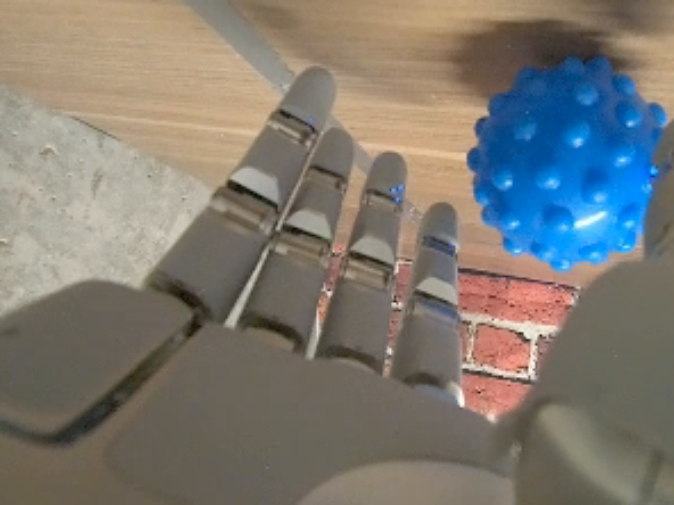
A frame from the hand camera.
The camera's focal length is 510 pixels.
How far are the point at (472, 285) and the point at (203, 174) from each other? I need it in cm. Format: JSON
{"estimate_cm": 45.3}
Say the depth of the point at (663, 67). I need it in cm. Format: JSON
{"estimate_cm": 14.6}
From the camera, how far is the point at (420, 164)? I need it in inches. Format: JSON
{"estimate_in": 11.8}
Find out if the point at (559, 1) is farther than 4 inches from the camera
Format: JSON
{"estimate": true}
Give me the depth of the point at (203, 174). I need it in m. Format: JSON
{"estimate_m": 0.488}
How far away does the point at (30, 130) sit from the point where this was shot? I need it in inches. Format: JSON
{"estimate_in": 14.3}
